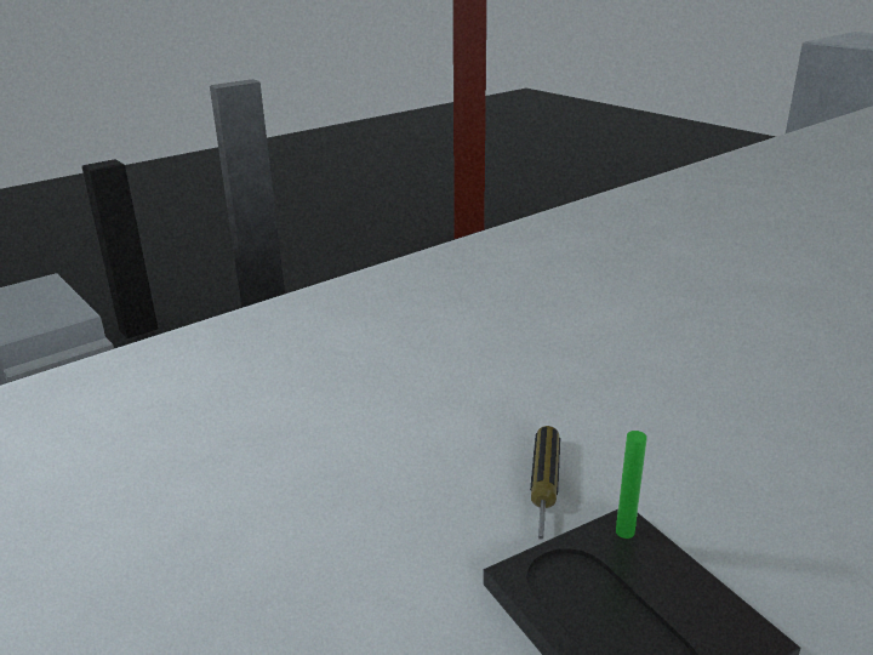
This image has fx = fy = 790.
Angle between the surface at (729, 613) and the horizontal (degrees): 0
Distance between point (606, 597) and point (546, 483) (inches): 3.4
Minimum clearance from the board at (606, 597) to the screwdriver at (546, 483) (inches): 0.2
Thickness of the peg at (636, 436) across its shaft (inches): 0.4
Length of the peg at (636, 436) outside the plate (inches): 2.6
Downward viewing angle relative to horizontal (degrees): 28
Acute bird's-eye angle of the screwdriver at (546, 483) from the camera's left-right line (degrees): 81
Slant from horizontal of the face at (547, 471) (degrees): 9
